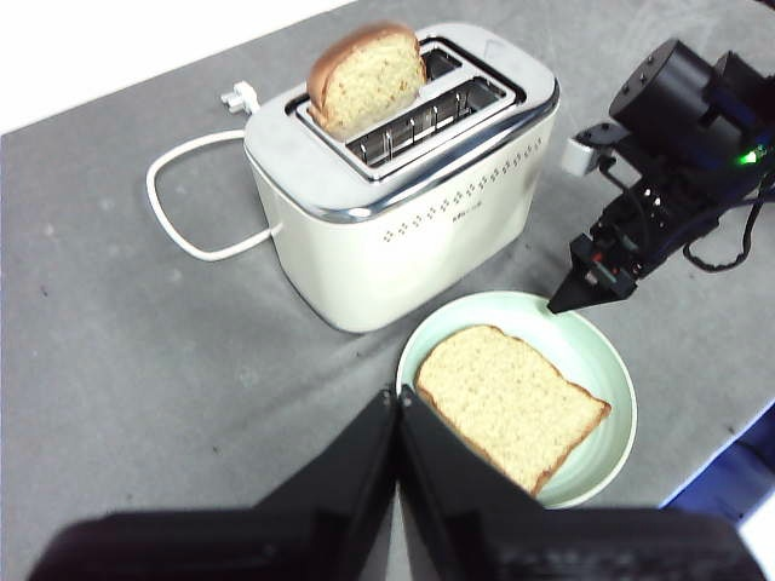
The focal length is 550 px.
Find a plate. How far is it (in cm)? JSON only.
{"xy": [566, 338], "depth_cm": 51.9}
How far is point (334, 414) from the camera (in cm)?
49.0
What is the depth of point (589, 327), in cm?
51.2
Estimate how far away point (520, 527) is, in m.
0.055
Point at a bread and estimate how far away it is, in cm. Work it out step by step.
Pixel: (501, 396)
Edges: (441, 343), (571, 451)
Span in the image = sqrt((571 - 441)^2 + (451 - 343)^2) = 169 px
Physical span: about 14.0 cm
Distance from the camera = focal length * physical span / span in the image = 550 * 14.0 / 169 = 45.6 cm
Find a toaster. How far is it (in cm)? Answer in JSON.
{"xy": [383, 214], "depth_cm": 38.5}
